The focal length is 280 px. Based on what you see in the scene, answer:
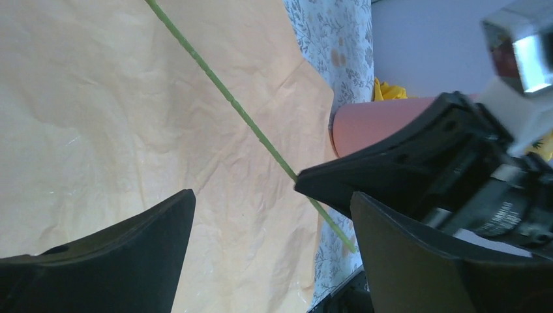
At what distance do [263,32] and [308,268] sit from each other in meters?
0.35

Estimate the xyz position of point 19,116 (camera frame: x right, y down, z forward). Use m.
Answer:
(-0.177, -0.030, 0.189)

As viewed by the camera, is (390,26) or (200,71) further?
(390,26)

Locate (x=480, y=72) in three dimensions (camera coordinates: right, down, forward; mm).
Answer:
(507, -218, 694)

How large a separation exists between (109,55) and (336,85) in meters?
0.44

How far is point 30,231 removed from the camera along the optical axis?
0.19 metres

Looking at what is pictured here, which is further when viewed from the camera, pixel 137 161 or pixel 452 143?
pixel 137 161

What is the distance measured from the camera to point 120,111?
23.6cm

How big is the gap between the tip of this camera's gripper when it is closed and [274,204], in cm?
24.4

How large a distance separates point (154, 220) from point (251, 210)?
0.27 metres

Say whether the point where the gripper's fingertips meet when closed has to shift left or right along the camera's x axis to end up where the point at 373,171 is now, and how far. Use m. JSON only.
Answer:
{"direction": "right", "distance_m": 0.067}

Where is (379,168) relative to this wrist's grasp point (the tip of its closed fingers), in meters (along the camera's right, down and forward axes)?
(0.070, -0.013, 0.036)

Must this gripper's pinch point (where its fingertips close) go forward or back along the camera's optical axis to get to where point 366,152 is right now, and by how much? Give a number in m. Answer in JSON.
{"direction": "forward", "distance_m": 0.052}

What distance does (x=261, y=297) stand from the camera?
0.37 m

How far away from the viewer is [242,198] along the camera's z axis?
1.153 feet

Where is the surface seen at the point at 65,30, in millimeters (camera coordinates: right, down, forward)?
(-161, -98, 210)

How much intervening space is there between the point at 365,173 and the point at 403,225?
0.332 ft

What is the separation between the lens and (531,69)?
137 millimetres

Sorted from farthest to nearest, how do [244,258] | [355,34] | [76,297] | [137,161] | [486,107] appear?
[355,34] → [244,258] → [137,161] → [486,107] → [76,297]

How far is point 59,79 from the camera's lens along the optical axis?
204 millimetres

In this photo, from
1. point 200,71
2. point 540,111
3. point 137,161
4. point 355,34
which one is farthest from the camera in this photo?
point 355,34

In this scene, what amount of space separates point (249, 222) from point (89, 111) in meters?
0.21

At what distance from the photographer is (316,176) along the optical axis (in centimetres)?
20.8

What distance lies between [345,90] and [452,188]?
0.49 m

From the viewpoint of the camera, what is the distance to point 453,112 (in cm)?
16.5

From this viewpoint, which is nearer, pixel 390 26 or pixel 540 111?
pixel 540 111

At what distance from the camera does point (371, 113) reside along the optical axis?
0.52 meters
